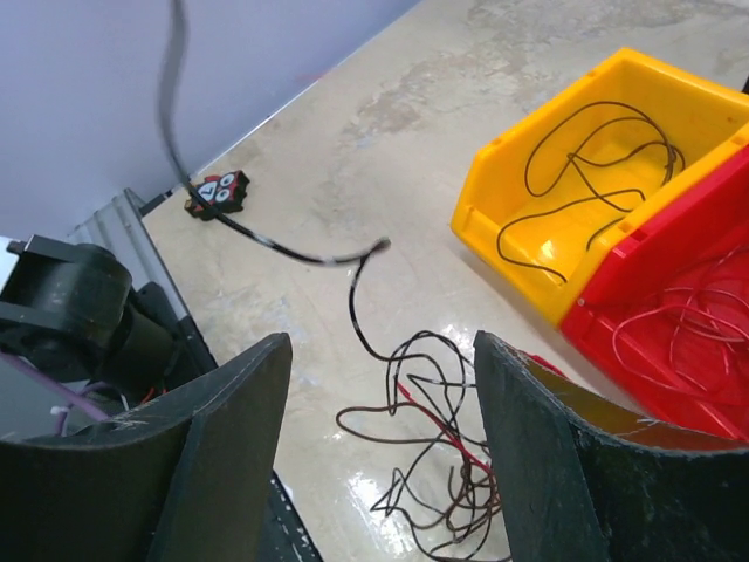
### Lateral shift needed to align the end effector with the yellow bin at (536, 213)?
12.7 cm to the right, more or less.

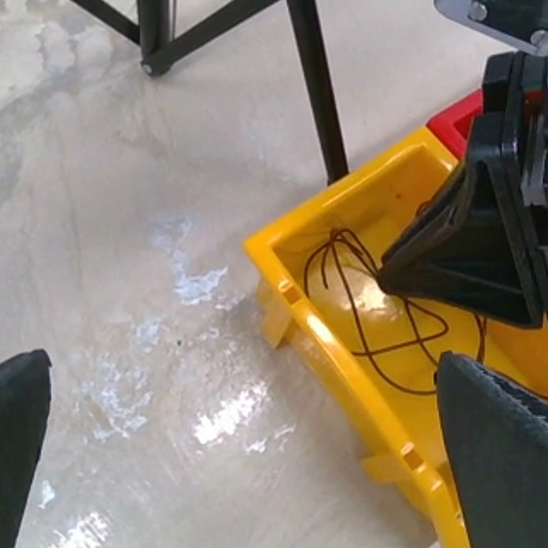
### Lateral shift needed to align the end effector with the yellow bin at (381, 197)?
6.7 cm to the right, more or less.

